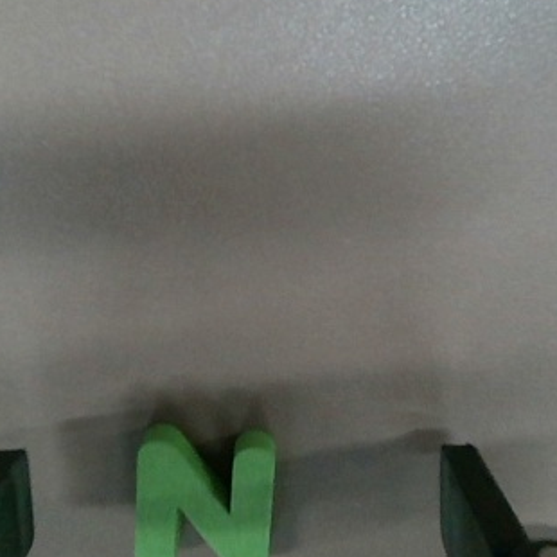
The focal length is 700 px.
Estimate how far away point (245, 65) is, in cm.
13.7
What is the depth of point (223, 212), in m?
0.142
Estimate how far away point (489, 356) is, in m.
0.147
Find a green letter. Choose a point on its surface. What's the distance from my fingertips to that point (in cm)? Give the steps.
Where the fingertips would meet: pixel (236, 459), depth: about 16.4 cm
Green letter: pixel (176, 486), depth: about 14.5 cm
Forward = object depth - fingertip depth = 14.5 - 16.4 = -1.9 cm
Right of the fingertips: about -1.1 cm
Down from the fingertips: about -0.1 cm
Total distance = sqrt(forward^2 + right^2 + down^2) = sqrt((-1.9)^2 + (-1.1)^2 + (-0.1)^2) = 2.2 cm
